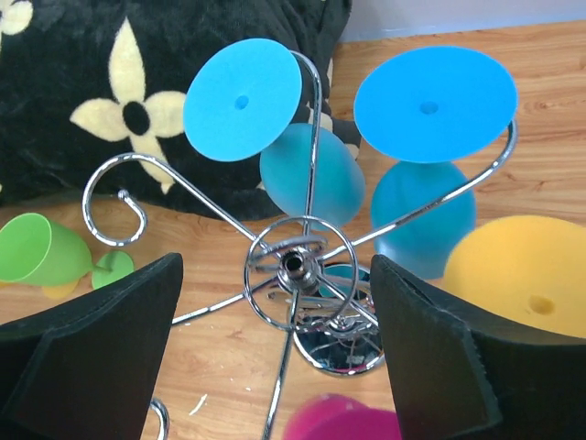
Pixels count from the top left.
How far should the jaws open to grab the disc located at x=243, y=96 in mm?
It measures about 74 mm.
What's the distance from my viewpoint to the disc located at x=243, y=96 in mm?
It's about 201 mm away.
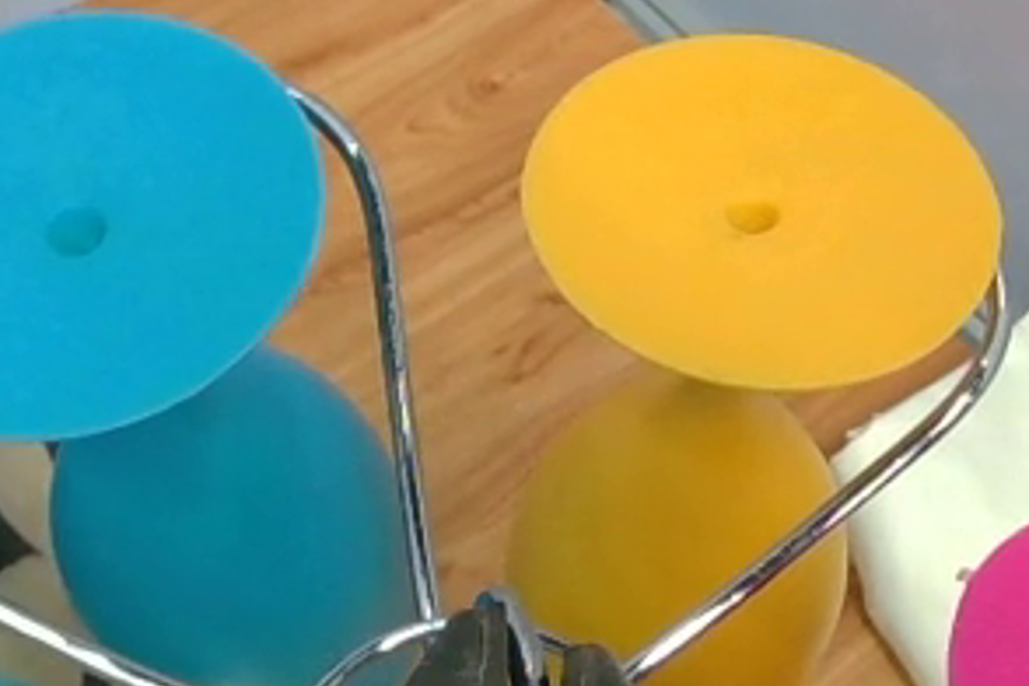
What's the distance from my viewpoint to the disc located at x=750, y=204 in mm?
It's about 216 mm away.
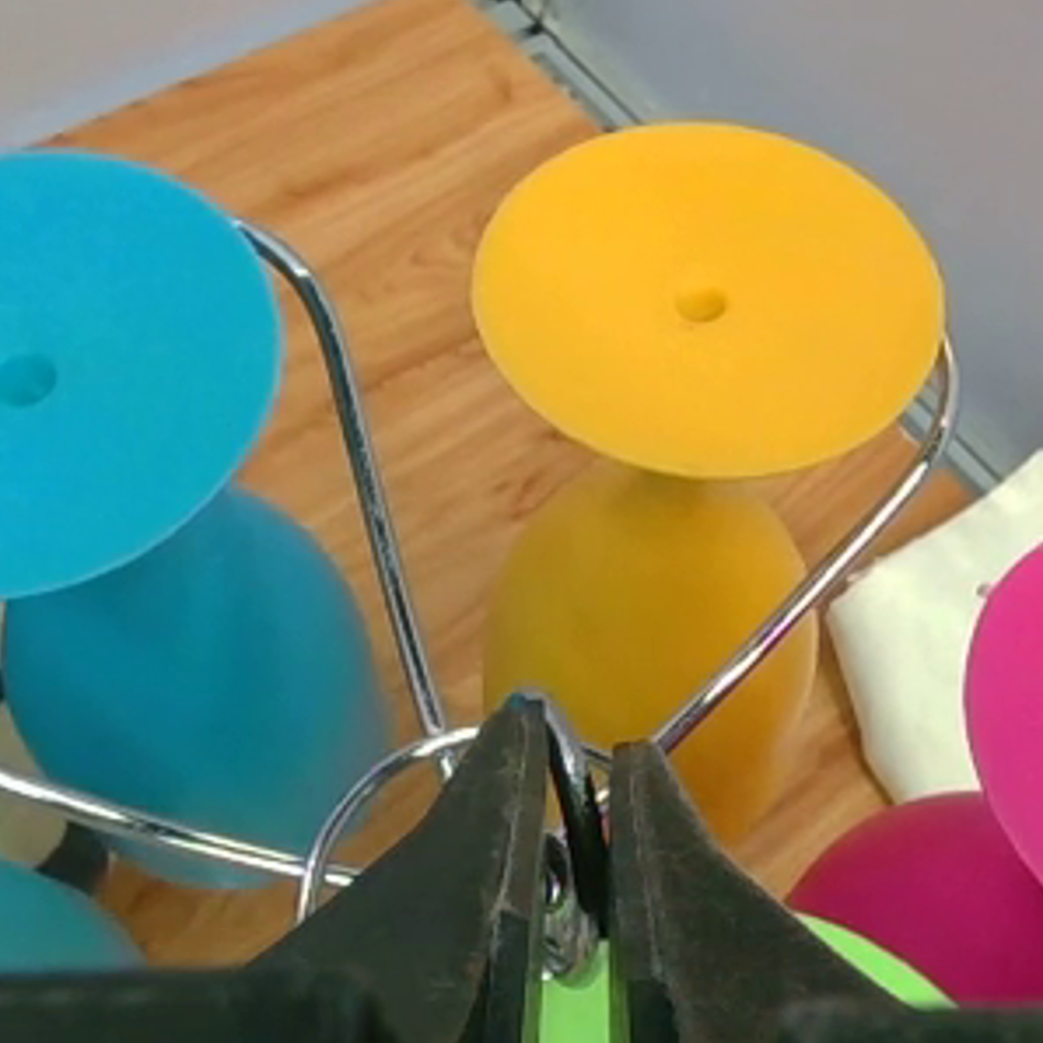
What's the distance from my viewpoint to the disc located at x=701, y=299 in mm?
It's about 223 mm away.
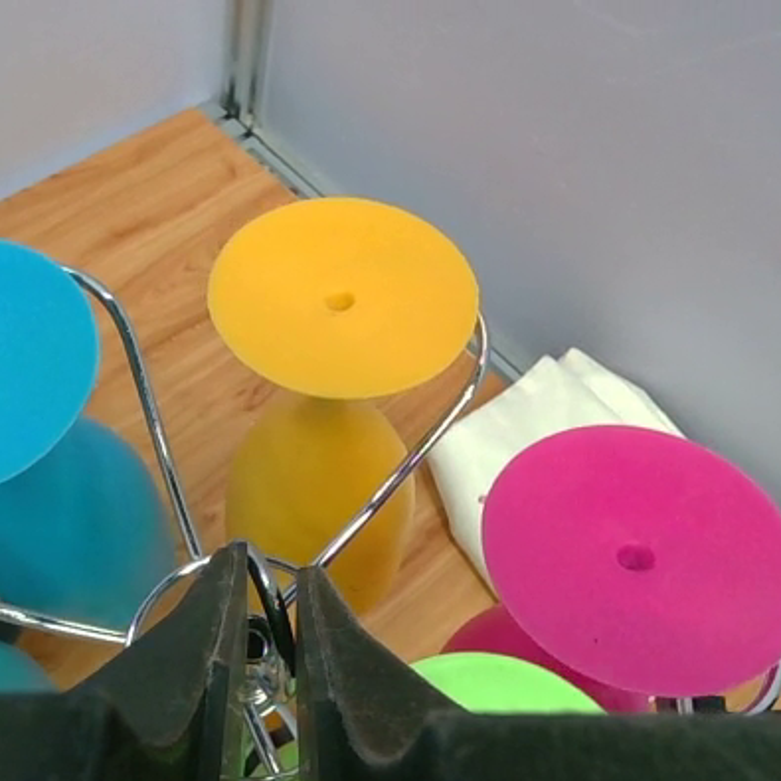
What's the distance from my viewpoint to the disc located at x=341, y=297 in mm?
It's about 220 mm away.
